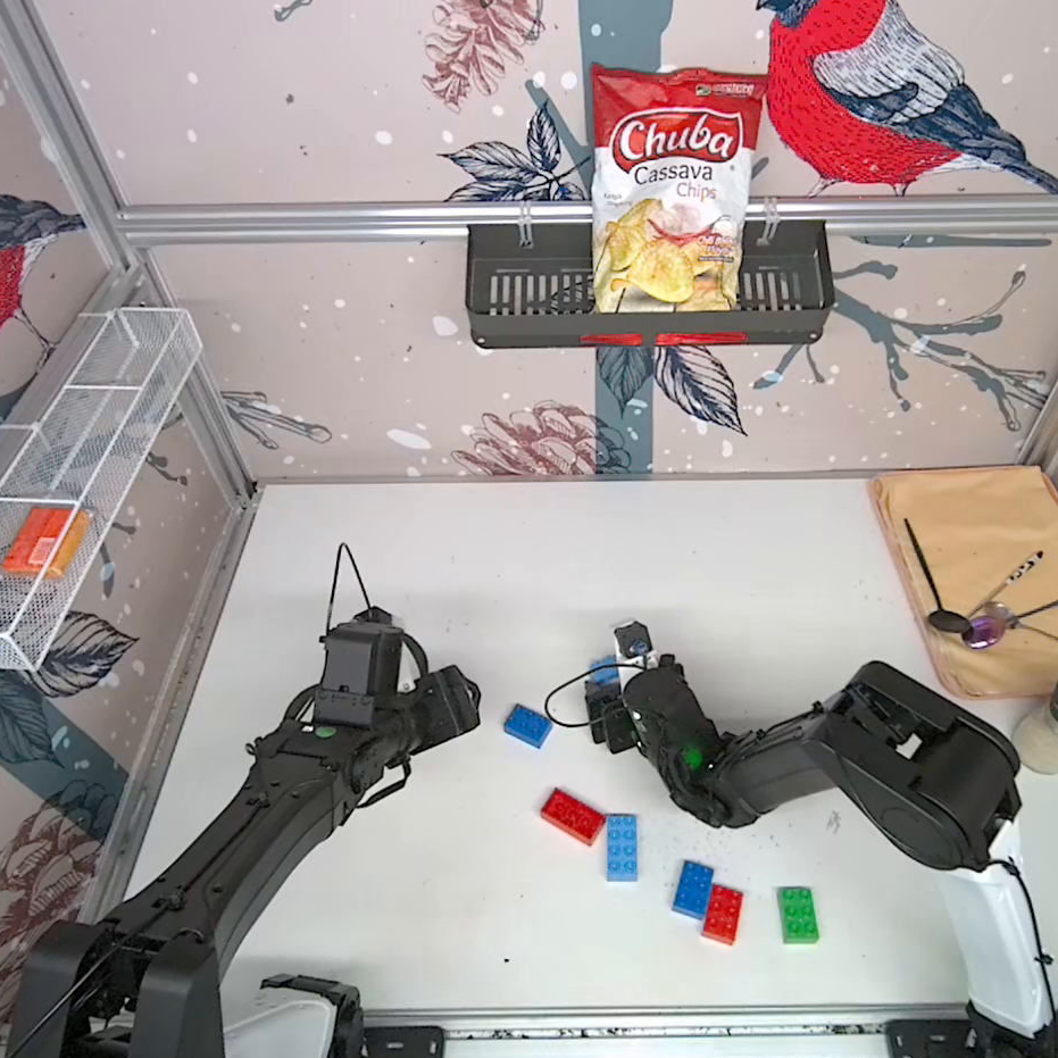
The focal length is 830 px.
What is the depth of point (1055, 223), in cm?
96.8
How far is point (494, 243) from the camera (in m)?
0.941
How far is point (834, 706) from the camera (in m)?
0.623
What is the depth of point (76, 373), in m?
0.841
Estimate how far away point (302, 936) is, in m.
0.852
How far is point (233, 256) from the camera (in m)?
1.017
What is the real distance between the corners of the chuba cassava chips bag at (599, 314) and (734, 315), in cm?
14.8
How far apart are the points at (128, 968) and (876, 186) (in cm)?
101.2
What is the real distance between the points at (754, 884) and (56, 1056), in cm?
63.0
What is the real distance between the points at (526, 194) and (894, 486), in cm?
64.7
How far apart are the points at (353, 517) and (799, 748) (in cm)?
79.9
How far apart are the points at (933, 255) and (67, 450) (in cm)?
100.3
